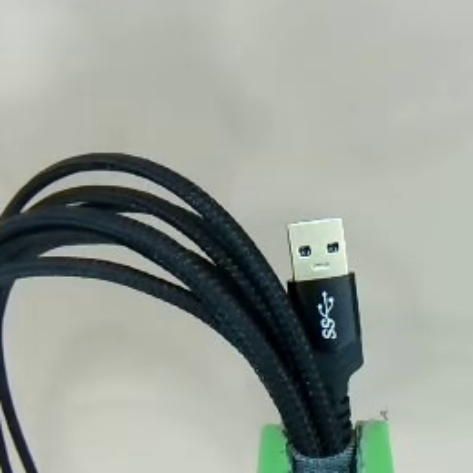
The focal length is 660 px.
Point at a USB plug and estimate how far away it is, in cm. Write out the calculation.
Pixel: (322, 284)
Edge pixels: (309, 222), (347, 391)
Size in pixels = √((347 − 309)² + (391 − 222)²) = 173 px
Actual size ≈ 3.6 cm
Depth = focal length × actual size / size in pixels = 660 × 3.6 / 173 = 13.7 cm
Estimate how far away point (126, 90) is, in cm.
26.2
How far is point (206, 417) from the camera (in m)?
0.302
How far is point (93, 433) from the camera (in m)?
0.315
